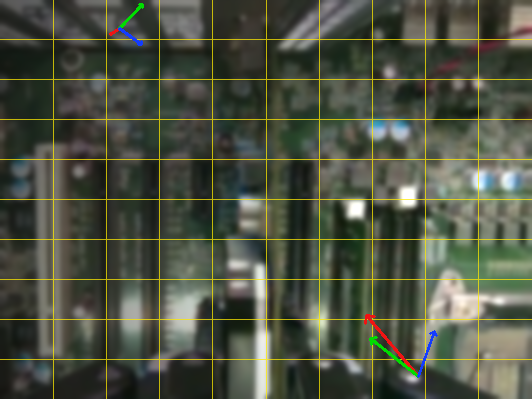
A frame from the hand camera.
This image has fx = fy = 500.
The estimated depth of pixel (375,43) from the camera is 207 mm.
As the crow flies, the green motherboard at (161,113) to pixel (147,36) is 41 mm.
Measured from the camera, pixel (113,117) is 201 mm away.
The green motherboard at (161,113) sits 203 mm from the camera.
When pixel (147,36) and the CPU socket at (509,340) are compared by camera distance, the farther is the CPU socket at (509,340).
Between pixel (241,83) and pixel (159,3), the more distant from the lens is pixel (241,83).
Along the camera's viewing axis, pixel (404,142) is 216 mm out.
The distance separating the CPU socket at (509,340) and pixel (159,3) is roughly 206 mm.
